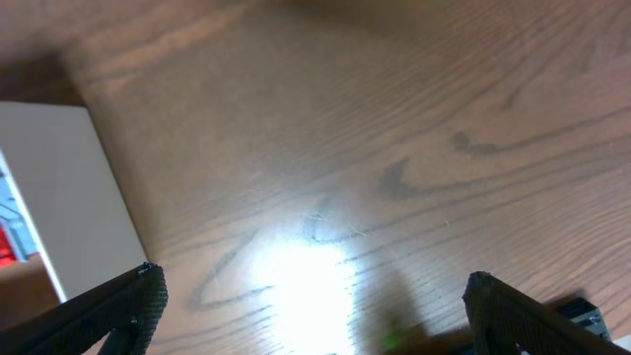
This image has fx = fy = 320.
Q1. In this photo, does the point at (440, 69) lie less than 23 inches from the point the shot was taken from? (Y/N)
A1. Y

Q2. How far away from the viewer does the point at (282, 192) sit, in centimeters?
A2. about 31.1 centimeters

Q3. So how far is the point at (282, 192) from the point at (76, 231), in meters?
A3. about 0.169 meters

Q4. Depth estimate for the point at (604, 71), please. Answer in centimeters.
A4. about 28.7 centimeters

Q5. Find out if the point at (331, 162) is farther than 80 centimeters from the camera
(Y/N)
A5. N

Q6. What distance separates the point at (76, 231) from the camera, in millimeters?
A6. about 246 millimeters

